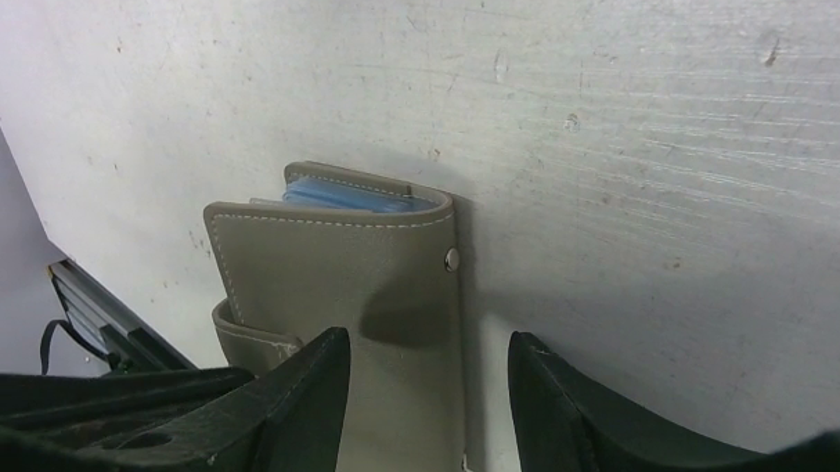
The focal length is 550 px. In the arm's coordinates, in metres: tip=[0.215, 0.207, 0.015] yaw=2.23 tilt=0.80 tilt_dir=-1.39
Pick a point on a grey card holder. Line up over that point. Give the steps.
Grey card holder: at (306, 269)
Spot straight below the gripper: (435, 338)
Offset right in the image ≈ -0.036 m
Offset up in the image ≈ 0.014 m
Image right, in the arm's axes = (cos(yaw), sin(yaw)) = (cos(2.23), sin(2.23)) = (-0.612, 0.790)
Image up, in the arm's axes = (-sin(yaw), cos(yaw)) = (-0.790, -0.612)
Move = offset right * image right + offset up * image up = -0.036 * (-0.612, 0.790) + 0.014 * (-0.790, -0.612) = (0.011, -0.037) m
New position = tip + move = (0.215, 0.207) + (0.011, -0.037) = (0.226, 0.170) m
Distance to move = sqrt(0.011^2 + (-0.037)^2) = 0.039 m
Already lined up (within 0.02 m)? 0.039 >= 0.02, so no
